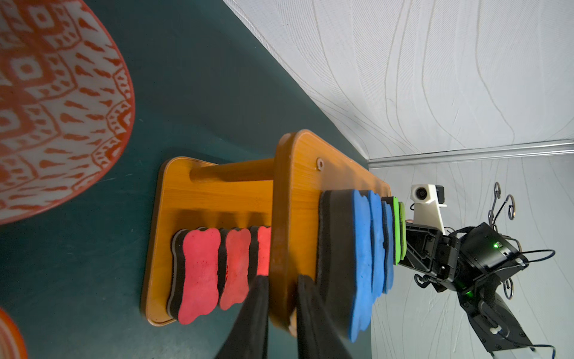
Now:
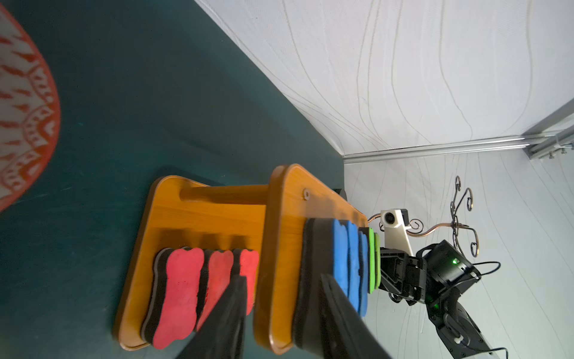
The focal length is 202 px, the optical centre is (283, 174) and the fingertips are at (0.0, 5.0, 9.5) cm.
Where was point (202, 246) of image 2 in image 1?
[219, 226]
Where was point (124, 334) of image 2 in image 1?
[150, 311]
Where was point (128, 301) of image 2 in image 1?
[151, 282]
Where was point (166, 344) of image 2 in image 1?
[191, 319]
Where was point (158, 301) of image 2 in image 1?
[179, 280]
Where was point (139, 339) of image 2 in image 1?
[166, 316]
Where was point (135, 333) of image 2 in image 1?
[162, 310]
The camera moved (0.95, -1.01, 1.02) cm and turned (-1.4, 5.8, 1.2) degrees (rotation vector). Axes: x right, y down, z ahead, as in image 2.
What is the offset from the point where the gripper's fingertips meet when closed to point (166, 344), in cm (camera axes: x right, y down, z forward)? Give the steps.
In image 1: (191, 319)
Lens distortion: small
Without the rotation = (191, 319) rotated by (1.4, -5.8, -1.2) degrees = (170, 321)
Disparity in y = 321 - 344 = -23 px
Pixels from centre = 321 - 174 = 147 px
Depth = (focal length * move down - pixels from centre * move ahead) / disparity = (202 * (-1.01) - 147 * 1.02) / (-23) = (-204.02 - 149.94) / (-23) = -353.96 / (-23) = 15.4 cm
Right of the camera ≈ -9.0 cm
Down from the camera ≈ 12.2 cm
From the fingertips = (right, down, depth) - fingertips = (-9.0, 12.2, 15.4) - (0.0, 5.0, 9.5) = (-9.0, 7.2, 5.9) cm
Between the fingers? no
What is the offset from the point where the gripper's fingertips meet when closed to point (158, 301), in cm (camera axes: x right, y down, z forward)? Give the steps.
In image 1: (179, 280)
Lens distortion: small
Without the rotation = (179, 280) rotated by (1.4, -5.8, -1.2) degrees = (156, 282)
Disparity in y = 282 - 301 = -19 px
Pixels from centre = 282 - 174 = 108 px
Depth = (focal length * move down - pixels from centre * move ahead) / disparity = (202 * (-1.01) - 108 * 1.02) / (-19) = (-204.02 - 110.16) / (-19) = -314.18 / (-19) = 16.5 cm
Right of the camera ≈ -10.3 cm
Down from the camera ≈ 9.8 cm
From the fingertips = (right, down, depth) - fingertips = (-10.3, 9.8, 16.5) - (0.0, 5.0, 9.5) = (-10.3, 4.8, 7.0) cm
Between the fingers? no
